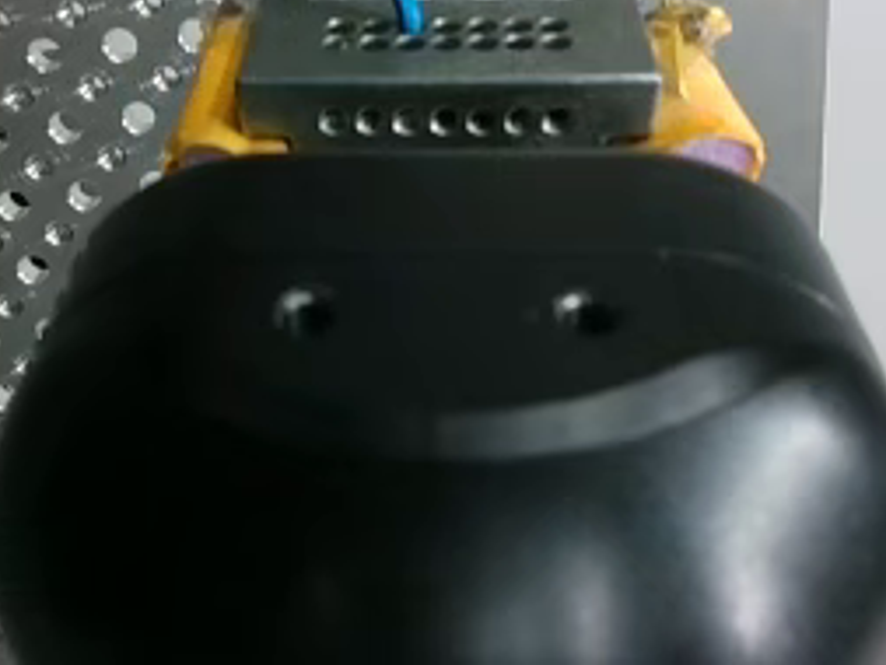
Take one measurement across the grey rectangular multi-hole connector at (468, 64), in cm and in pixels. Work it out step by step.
Real size ≈ 4.9 cm
Edge pixels: (242, 67), (652, 62)
Apparent size = sqrt((652 - 242)^2 + (67 - 62)^2) = 410 px
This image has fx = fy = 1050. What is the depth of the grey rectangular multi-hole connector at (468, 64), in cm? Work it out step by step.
Depth = focal length * real size / apparent size = 1050 * 4.9 / 410 = 12.5 cm
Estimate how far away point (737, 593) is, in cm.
6.4
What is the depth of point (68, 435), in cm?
7.3
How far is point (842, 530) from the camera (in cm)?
6.9
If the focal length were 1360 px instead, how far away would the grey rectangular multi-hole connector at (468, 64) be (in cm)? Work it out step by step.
Depth = focal length * real size / apparent size = 1360 * 4.9 / 410 = 16.3 cm
